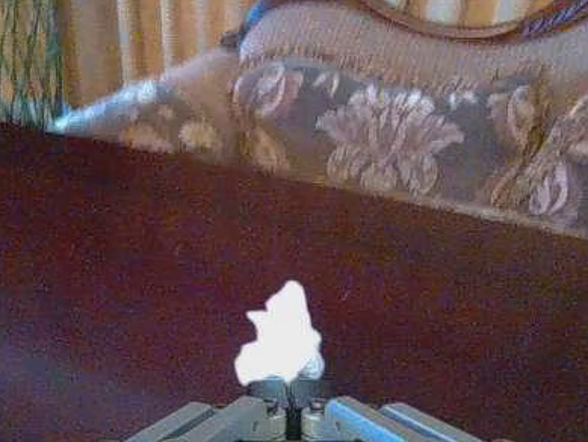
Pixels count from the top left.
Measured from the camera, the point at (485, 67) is 4.6 ft away.
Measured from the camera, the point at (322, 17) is 5.1 ft away.
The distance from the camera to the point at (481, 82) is 4.4 ft.
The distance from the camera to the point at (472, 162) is 4.3 ft.
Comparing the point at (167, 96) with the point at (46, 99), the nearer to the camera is the point at (167, 96).
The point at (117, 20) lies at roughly 7.8 ft from the camera.
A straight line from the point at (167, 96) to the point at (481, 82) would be 2.3 ft long.
